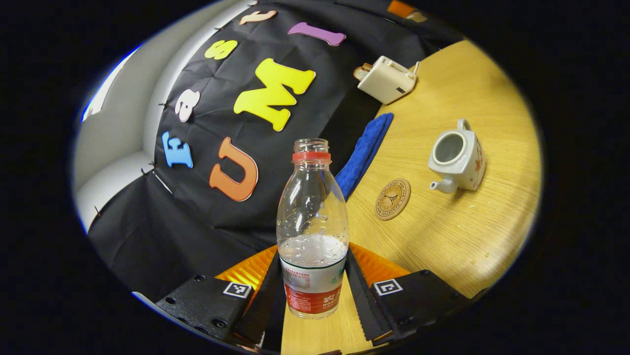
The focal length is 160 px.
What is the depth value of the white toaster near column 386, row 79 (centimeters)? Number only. 34.9
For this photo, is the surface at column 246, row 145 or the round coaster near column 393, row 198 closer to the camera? round coaster near column 393, row 198
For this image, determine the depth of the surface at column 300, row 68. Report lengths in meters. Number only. 0.502
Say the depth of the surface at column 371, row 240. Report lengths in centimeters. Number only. 27.4
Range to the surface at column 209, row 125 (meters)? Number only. 0.616
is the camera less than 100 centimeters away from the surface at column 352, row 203 yes
